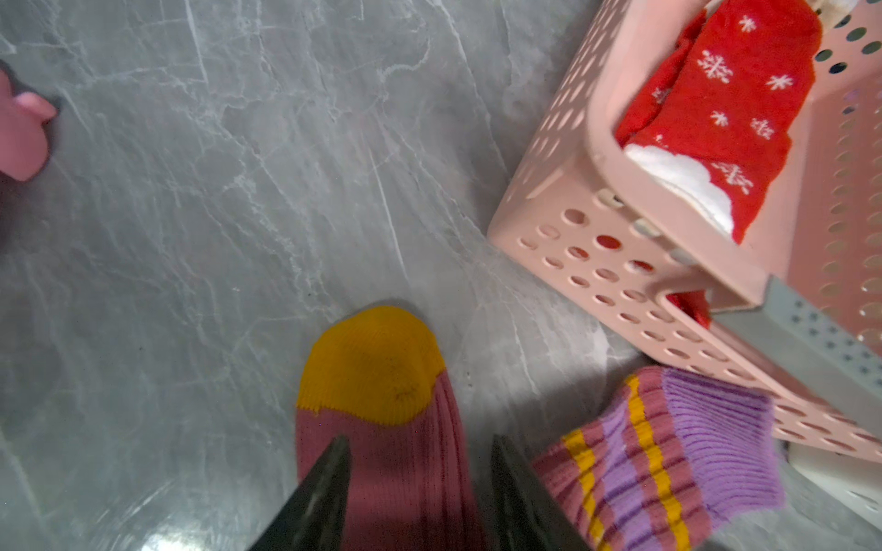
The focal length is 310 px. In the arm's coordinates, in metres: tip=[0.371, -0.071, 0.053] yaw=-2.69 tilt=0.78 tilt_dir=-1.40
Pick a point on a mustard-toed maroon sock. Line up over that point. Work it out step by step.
Mustard-toed maroon sock: at (376, 377)
Where the gripper would land: (408, 434)
Gap right in the image ≈ -0.013 m
Gap up in the image ≈ 0.020 m
Image right, in the arm's axes = (cos(yaw), sin(yaw)) = (cos(-2.69), sin(-2.69)) = (-0.900, -0.436)
Image up, in the arm's axes = (-sin(yaw), cos(yaw)) = (0.436, -0.900)
Move = gap right × image right + gap up × image up = -0.013 × (-0.900, -0.436) + 0.020 × (0.436, -0.900) = (0.020, -0.012) m
Target = tip + move = (0.371, -0.071) + (0.020, -0.012) = (0.391, -0.083) m
Length of the move = √(0.020² + (-0.012)²) = 0.023 m
Already lined up (within 0.02 m)? 0.023 ≥ 0.02, so no
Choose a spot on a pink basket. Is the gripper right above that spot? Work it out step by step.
Pink basket: at (597, 266)
Where the gripper would land: (408, 434)
Gap right in the image ≈ 0.069 m
Gap up in the image ≈ 0.059 m
Image right, in the arm's axes = (cos(yaw), sin(yaw)) = (cos(-2.69), sin(-2.69)) = (-0.900, -0.436)
Image up, in the arm's axes = (-sin(yaw), cos(yaw)) = (0.436, -0.900)
Move = gap right × image right + gap up × image up = 0.069 × (-0.900, -0.436) + 0.059 × (0.436, -0.900) = (-0.036, -0.083) m
Target = tip + move = (0.371, -0.071) + (-0.036, -0.083) = (0.335, -0.154) m
Length of the move = √((-0.036)² + (-0.083)²) = 0.090 m
Lined up (within 0.02 m)? 0.090 ≥ 0.02, so no
